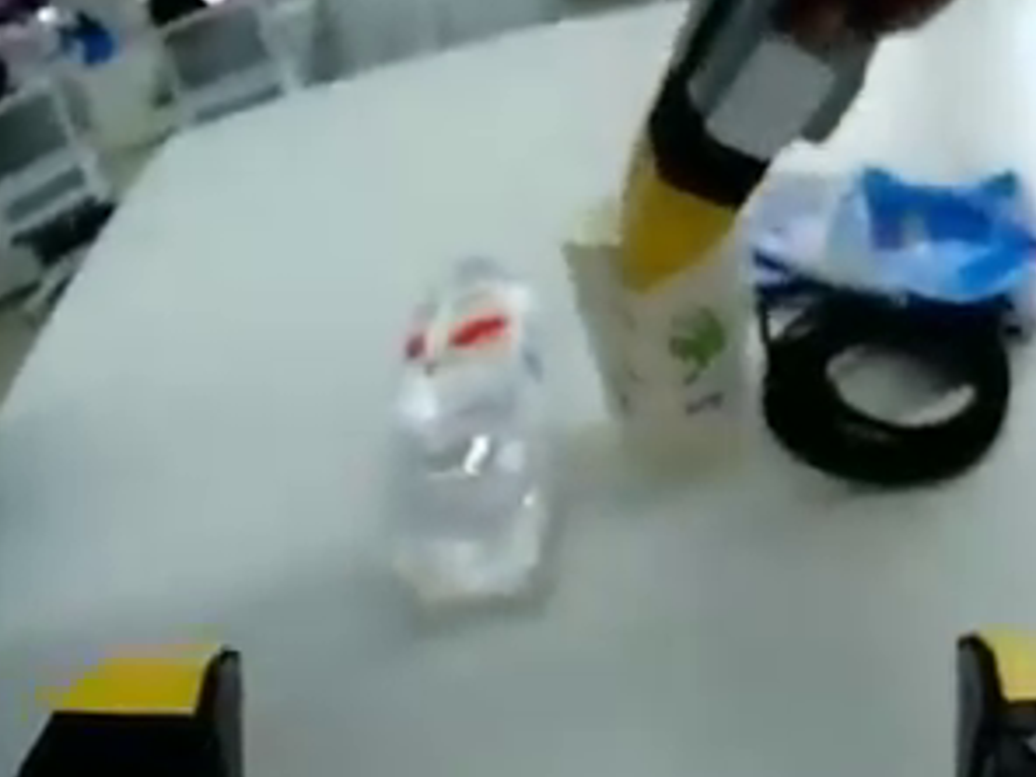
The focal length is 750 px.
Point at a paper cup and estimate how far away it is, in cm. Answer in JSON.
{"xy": [670, 341], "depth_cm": 24.2}
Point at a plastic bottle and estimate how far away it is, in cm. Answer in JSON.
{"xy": [470, 463], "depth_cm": 25.1}
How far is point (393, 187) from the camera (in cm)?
57.6
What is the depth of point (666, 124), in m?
0.189
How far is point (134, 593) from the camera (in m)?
0.250
